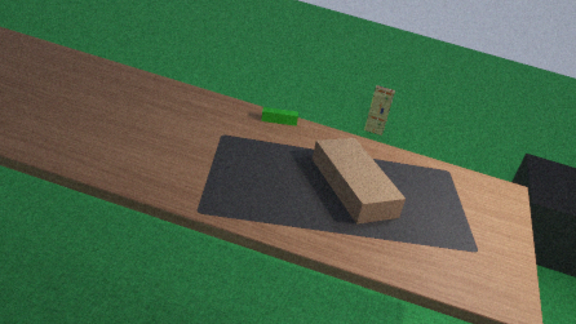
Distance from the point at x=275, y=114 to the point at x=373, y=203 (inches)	17
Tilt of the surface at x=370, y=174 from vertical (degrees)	90
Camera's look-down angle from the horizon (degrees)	33
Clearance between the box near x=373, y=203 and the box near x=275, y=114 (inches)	6
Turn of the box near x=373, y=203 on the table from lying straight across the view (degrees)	70
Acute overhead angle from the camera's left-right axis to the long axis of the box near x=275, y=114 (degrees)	0
